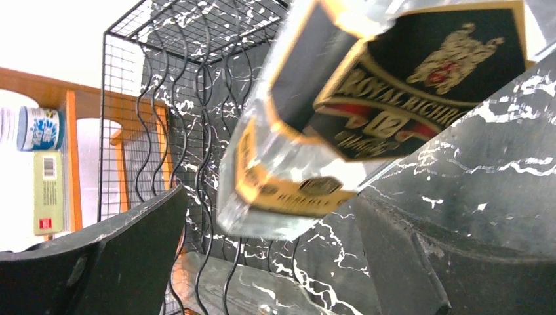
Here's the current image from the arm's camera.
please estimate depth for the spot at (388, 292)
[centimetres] 10.5
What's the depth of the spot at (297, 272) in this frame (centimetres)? 32.5
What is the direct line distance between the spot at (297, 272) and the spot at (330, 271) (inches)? 1.7
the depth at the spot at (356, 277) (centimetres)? 28.1
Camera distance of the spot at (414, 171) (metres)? 0.251
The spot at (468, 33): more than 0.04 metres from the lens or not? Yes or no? Yes
